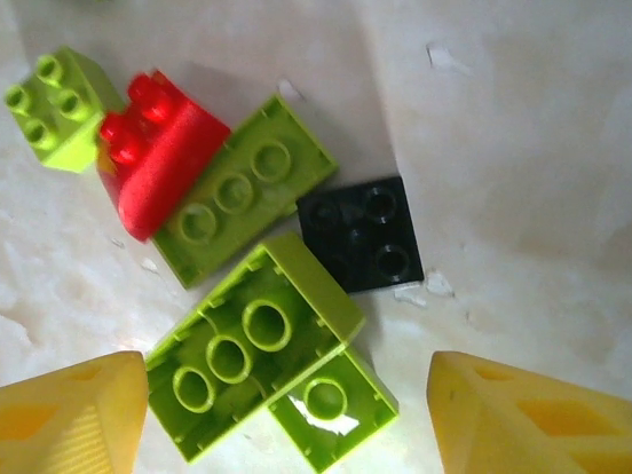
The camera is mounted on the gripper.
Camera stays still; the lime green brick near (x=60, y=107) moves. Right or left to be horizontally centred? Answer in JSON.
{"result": "right"}
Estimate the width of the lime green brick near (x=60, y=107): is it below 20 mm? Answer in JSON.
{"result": false}
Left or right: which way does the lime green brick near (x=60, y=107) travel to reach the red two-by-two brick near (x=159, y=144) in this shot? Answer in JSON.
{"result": "right"}
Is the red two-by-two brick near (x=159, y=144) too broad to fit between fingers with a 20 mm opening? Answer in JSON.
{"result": true}
